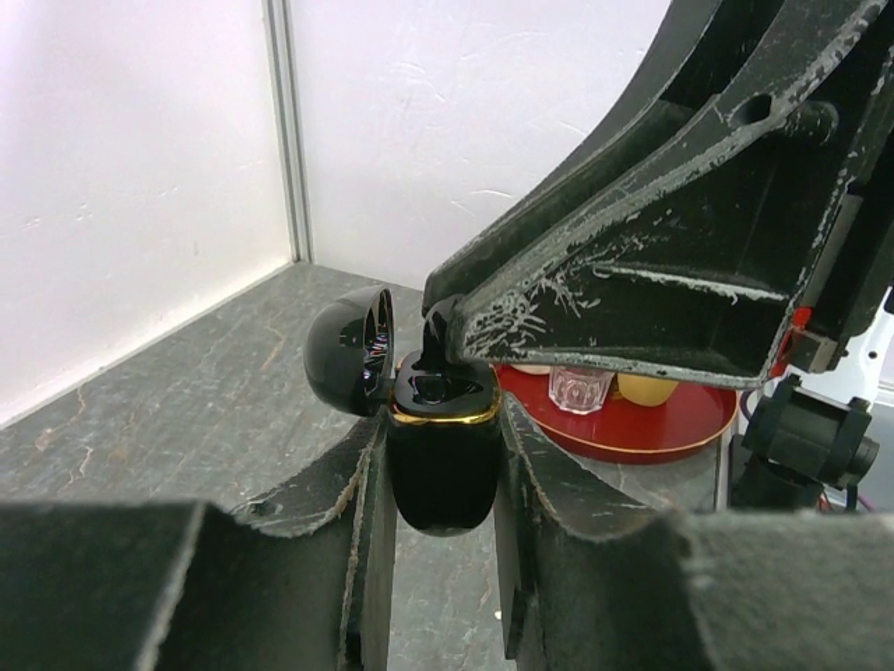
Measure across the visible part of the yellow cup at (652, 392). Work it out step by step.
True size ≈ 6.1 cm
Opposite edges: (619, 387), (671, 395)
Size in pixels = √((671 - 619)² + (395 - 387)²) = 53 px
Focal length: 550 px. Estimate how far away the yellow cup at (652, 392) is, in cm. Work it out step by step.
Depth = focal length · true size / size in pixels = 550 · 6.1 / 53 = 63.3 cm
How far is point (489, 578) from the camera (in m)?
0.452
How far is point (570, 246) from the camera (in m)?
0.119
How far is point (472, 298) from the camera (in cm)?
12.1
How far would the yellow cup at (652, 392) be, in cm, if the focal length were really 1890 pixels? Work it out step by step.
Depth = focal length · true size / size in pixels = 1890 · 6.1 / 53 = 217.5 cm
